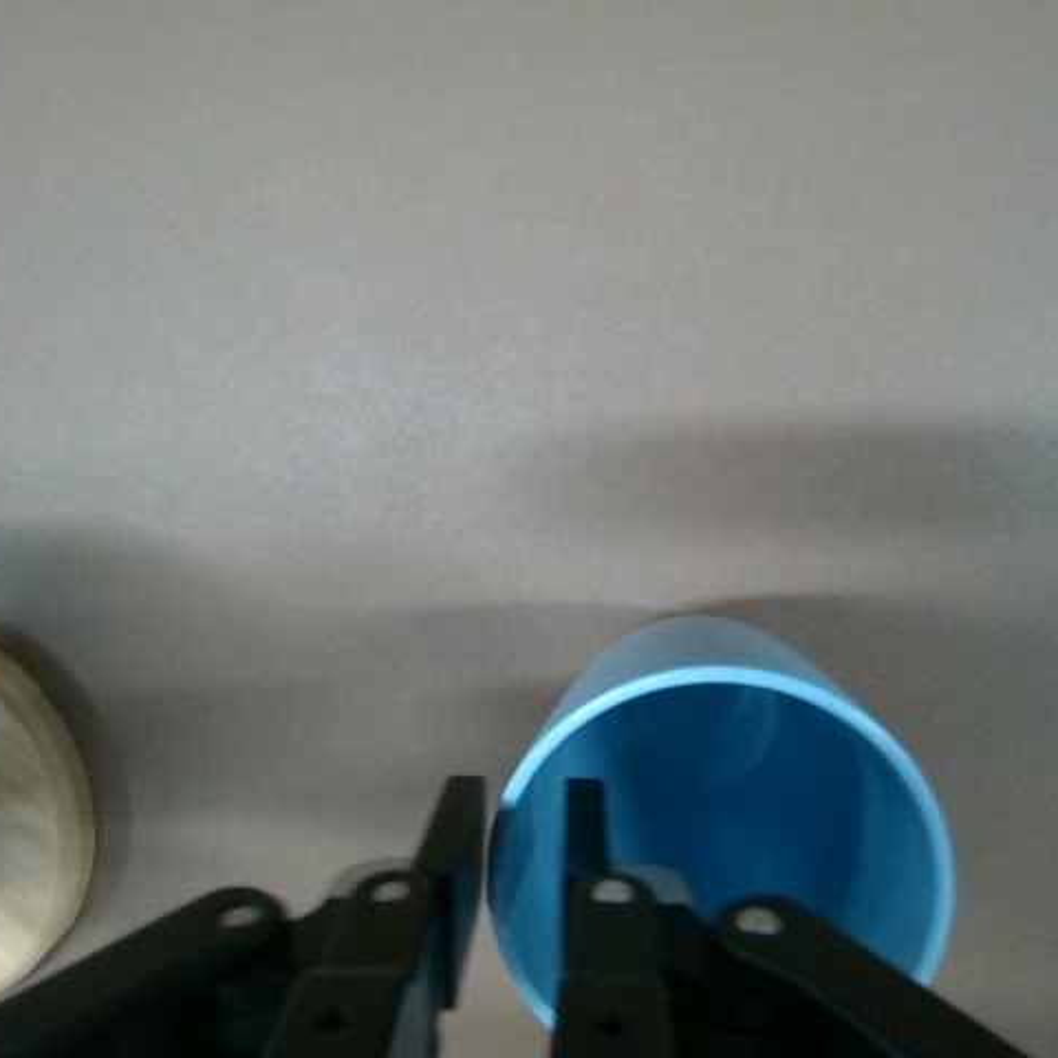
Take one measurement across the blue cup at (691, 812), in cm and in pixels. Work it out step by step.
Physical size ≈ 7.3 cm
Endpoints: (492, 836), (926, 785)
Size in pixels = √((926 - 492)² + (836 - 785)²) = 437 px
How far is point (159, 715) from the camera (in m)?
0.265
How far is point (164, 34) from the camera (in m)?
0.243
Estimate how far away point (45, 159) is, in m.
0.250
